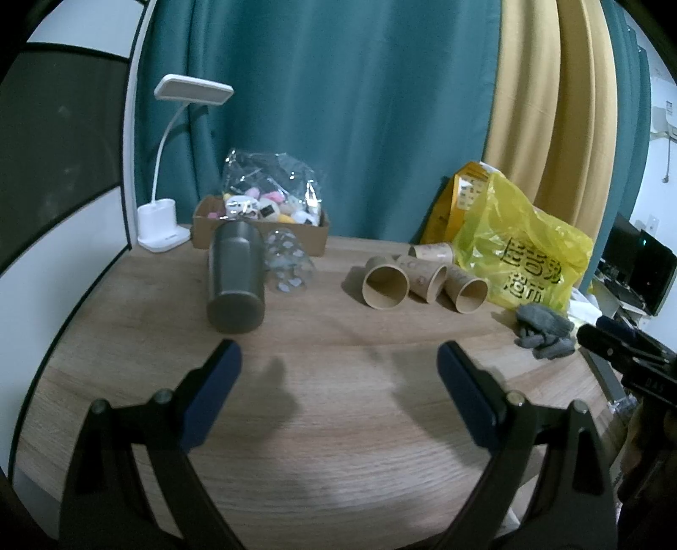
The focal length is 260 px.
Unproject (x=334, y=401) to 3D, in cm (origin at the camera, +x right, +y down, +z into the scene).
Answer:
(-0.3, 13.0, 24.2)

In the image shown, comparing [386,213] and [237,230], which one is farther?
[386,213]

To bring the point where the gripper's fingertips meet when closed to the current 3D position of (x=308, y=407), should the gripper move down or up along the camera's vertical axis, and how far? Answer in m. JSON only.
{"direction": "down", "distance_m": 0.097}

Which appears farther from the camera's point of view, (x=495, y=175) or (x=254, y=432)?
(x=495, y=175)

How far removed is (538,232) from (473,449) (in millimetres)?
410

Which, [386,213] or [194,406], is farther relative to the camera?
[386,213]

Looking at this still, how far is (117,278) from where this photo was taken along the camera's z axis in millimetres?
317

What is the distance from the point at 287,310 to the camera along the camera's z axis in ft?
1.160

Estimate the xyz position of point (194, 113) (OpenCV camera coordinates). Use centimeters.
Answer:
(-26.6, -30.1, 36.3)

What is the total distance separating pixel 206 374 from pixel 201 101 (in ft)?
1.458

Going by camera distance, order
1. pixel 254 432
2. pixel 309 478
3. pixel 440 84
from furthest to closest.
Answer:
pixel 440 84 > pixel 254 432 > pixel 309 478

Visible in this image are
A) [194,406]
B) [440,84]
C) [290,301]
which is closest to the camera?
[194,406]

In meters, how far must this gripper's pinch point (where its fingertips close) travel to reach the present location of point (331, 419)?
0.141

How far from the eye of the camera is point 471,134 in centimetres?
53.1

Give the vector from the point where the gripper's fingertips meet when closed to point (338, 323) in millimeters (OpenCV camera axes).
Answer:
(3, 33, 220)

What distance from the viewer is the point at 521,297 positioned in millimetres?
438

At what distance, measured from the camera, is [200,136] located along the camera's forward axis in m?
0.398

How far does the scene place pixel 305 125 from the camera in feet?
1.535

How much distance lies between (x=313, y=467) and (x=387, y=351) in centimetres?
17.8

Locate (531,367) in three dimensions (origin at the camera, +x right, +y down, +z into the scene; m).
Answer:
(0.315, 0.152, 0.313)

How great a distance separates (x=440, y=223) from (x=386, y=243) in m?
0.145

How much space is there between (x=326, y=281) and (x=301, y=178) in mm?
214

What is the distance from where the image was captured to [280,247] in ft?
1.234

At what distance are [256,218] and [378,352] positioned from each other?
0.306 m

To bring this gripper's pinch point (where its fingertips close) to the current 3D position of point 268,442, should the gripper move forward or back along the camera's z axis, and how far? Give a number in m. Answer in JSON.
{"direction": "forward", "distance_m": 0.059}

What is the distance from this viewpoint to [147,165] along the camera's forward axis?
0.405 meters

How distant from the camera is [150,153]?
1.290 ft
